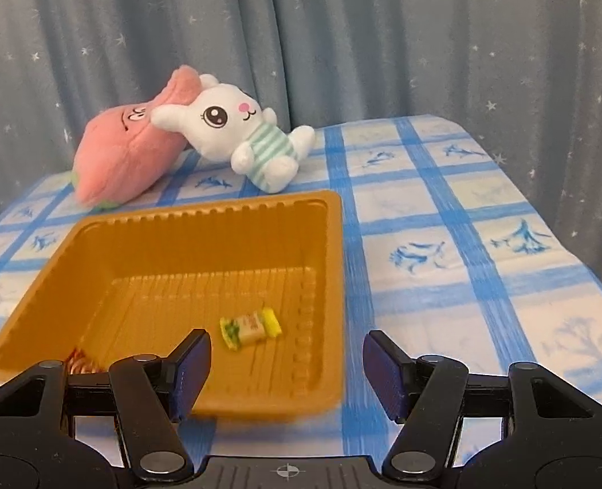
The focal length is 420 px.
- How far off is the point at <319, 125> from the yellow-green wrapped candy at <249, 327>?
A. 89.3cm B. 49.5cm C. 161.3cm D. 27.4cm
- B
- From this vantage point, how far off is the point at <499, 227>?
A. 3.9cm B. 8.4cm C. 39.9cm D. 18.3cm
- C
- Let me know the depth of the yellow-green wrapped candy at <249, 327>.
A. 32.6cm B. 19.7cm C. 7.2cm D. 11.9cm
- A
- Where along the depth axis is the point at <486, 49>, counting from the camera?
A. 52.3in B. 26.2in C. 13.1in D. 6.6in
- B
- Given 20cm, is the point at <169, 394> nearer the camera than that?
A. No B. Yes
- B
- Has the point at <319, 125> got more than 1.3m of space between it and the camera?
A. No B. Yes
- A
